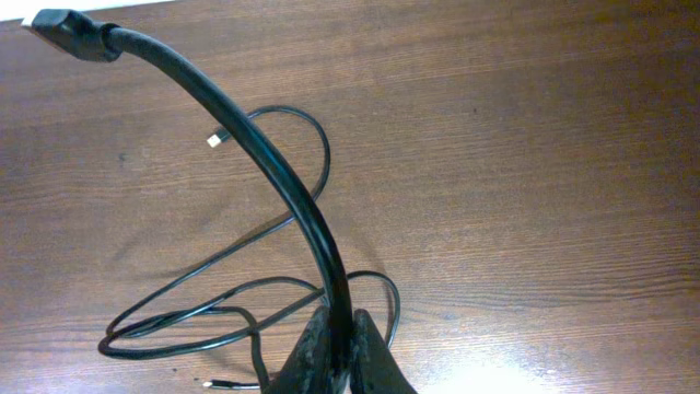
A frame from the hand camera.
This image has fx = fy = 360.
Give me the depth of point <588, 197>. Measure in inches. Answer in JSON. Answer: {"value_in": 15.4}
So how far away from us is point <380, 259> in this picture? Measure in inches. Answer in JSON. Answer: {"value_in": 15.4}
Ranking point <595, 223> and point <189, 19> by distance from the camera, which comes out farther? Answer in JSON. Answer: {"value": "point <189, 19>"}
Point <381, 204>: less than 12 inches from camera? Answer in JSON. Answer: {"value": false}
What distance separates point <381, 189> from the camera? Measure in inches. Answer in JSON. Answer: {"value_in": 15.9}
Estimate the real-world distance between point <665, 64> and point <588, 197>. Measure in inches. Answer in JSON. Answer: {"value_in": 7.5}
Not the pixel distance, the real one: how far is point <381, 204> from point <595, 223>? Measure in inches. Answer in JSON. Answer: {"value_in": 9.3}
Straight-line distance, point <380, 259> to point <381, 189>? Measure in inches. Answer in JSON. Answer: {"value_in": 3.1}
